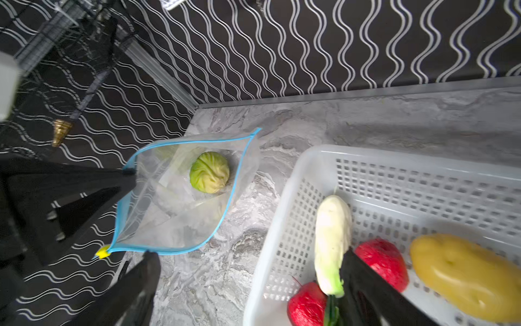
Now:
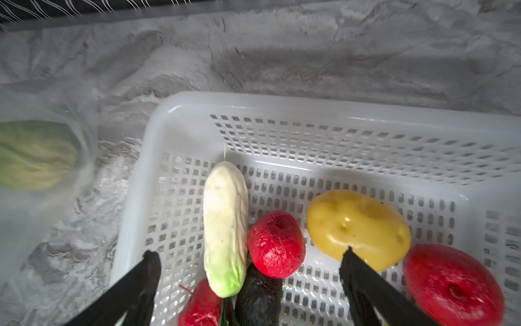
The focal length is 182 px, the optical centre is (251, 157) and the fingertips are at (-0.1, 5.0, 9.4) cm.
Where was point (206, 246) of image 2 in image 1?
[317, 251]
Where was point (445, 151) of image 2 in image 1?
out of view
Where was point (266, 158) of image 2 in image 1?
[369, 200]
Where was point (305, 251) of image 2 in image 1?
[407, 275]
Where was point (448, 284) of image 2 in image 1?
out of view
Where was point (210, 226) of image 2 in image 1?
[322, 237]
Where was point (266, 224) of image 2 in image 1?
[372, 244]
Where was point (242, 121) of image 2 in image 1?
[360, 165]
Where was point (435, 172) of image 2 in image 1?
out of view
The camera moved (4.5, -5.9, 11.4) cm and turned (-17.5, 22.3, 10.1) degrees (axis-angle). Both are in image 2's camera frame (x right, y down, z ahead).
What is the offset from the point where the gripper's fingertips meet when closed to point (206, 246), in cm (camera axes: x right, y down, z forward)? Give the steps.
In image 1: (317, 251)
Lens distortion: small
Without the rotation = (317, 251) rotated by (17.5, -22.3, -10.1) degrees = (249, 179)
Parallax in y = 179 - 246 = -67 px
Pixels from centre = 179 - 157 = 22 px
Depth = (focal length * move down - pixels from centre * move ahead) / parallax = (182 * (-5.9) - 22 * 11.4) / (-67) = (-1073.8 - 250.8) / (-67) = -1324.6 / (-67) = 19.8 cm
Right of the camera ≈ -4.9 cm
Down from the camera ≈ 9.0 cm
Offset = (right, down, depth) - fingertips = (-4.9, 9.0, 19.8) - (-0.1, 5.0, 9.4) = (-4.8, 4.0, 10.4) cm
Between the fingers? no
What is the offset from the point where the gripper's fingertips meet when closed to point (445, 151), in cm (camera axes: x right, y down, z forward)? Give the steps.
In image 1: out of view, so can't triangulate
Depth by eye ≈ 13.4 cm
Right of the camera = (x - centre x) * depth / focal length = (445 - 251) * 13.4 / 182 = 14.3 cm
Down from the camera = (y - centre y) * depth / focal length = (151 - 157) * 13.4 / 182 = -0.4 cm
Offset = (right, down, depth) - fingertips = (14.3, -0.4, 13.4) - (-0.1, 5.0, 9.4) = (14.4, -5.4, 4.0) cm
Between the fingers? no
